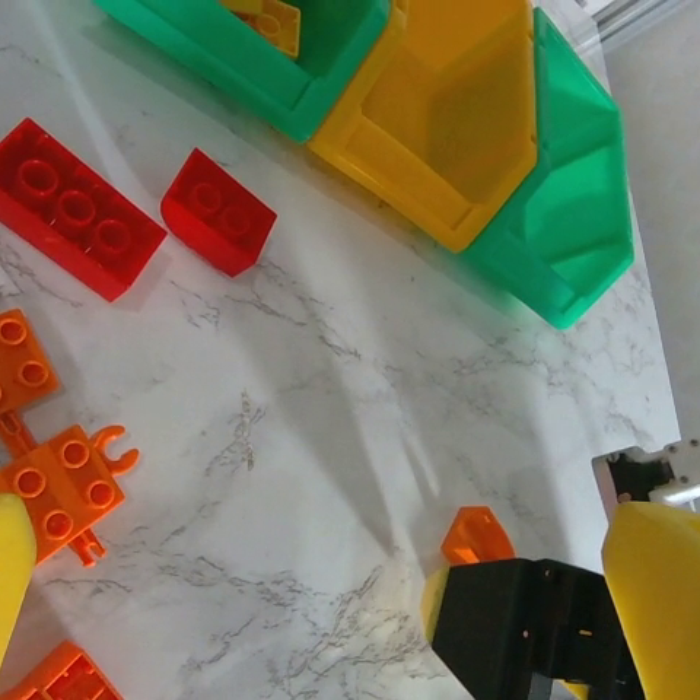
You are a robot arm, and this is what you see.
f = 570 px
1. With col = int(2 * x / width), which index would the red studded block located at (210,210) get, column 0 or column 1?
column 0
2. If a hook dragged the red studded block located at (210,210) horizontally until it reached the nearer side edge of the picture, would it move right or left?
left
